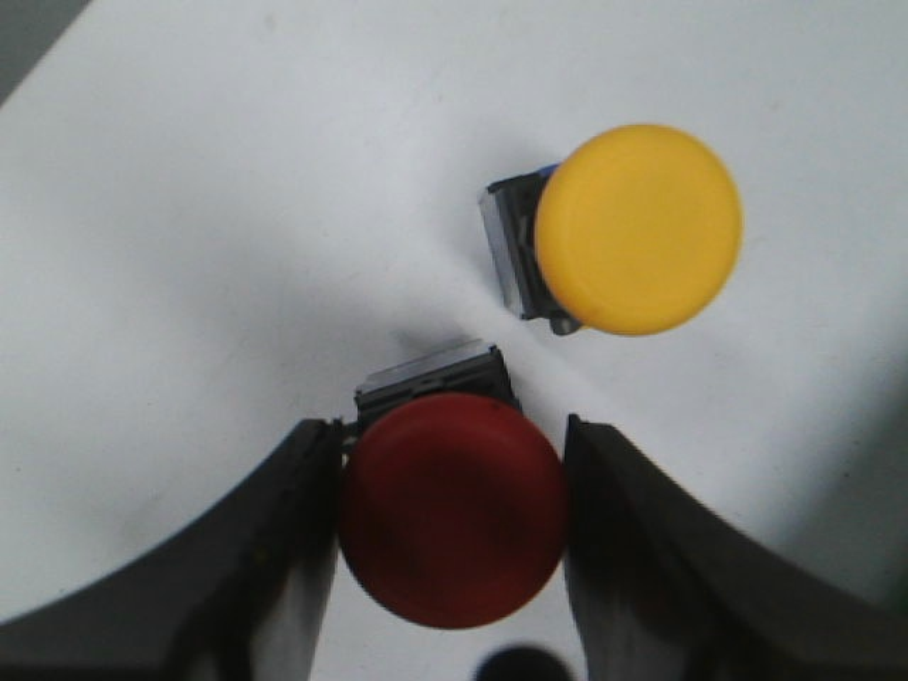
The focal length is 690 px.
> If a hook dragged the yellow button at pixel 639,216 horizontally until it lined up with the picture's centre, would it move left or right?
left
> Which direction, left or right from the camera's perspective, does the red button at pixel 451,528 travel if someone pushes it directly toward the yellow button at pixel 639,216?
right
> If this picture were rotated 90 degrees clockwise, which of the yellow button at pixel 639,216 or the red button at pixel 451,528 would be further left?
the red button
